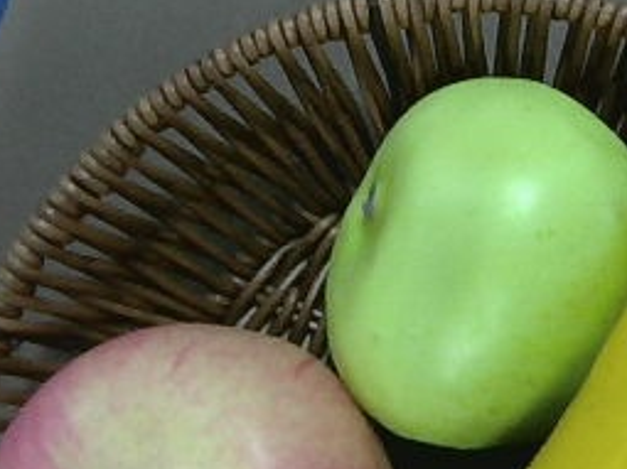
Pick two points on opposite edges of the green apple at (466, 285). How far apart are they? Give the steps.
Physical size: about 7.3 cm
Edge pixels: (384, 422), (577, 102)
Apparent size = sqrt((577 - 384)^2 + (422 - 102)^2) = 374 px
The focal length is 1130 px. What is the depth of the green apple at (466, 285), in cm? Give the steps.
Depth = focal length * physical size / apparent size = 1130 * 7.3 / 374 = 22.1 cm
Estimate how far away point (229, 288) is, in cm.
27.4
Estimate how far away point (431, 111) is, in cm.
23.1
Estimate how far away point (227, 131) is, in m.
0.256
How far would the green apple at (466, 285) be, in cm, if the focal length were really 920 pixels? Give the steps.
Depth = focal length * physical size / apparent size = 920 * 7.3 / 374 = 18.0 cm
